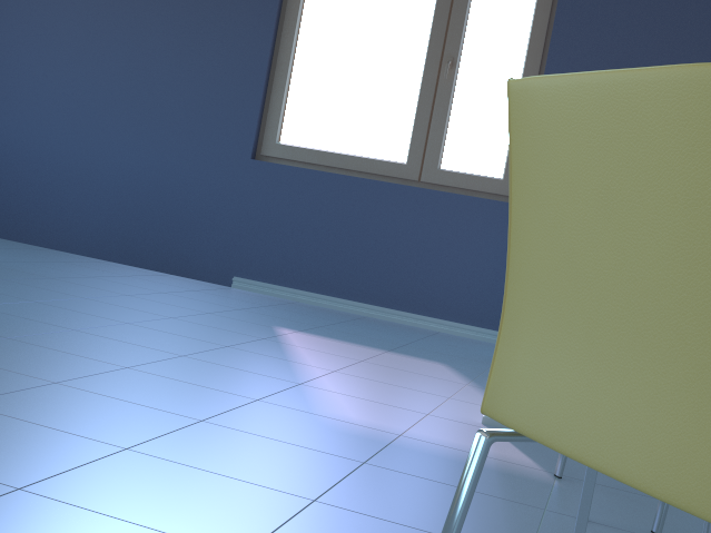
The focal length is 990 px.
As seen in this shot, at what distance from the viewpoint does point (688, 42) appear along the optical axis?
4.78m

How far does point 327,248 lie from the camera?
526 cm

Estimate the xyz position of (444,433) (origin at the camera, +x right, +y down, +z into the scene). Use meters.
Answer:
(0.23, 0.44, 2.60)

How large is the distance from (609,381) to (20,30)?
554cm

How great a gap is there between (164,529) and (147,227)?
419cm

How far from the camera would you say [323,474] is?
78.0 inches

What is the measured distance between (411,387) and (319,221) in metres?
2.19

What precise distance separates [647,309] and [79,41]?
530 centimetres

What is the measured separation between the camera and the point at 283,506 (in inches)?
67.9

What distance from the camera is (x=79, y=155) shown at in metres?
5.66

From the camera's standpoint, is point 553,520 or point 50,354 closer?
point 553,520

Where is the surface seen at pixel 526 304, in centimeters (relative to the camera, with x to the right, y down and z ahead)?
(18, 4, 105)

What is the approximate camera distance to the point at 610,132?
0.90 m

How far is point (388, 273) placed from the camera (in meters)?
5.18

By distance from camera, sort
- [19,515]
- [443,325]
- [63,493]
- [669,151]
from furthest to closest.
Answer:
[443,325] > [63,493] > [19,515] > [669,151]

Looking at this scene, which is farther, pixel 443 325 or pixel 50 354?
pixel 443 325

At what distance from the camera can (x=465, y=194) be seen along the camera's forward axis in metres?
5.13

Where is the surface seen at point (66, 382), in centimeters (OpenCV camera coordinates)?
(-70, 28, 236)

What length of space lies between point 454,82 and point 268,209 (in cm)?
120

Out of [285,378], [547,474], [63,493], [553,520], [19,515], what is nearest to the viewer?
[19,515]

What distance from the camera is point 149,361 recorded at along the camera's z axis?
2835 mm

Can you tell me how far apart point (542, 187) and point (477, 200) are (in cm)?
407

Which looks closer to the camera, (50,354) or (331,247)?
(50,354)
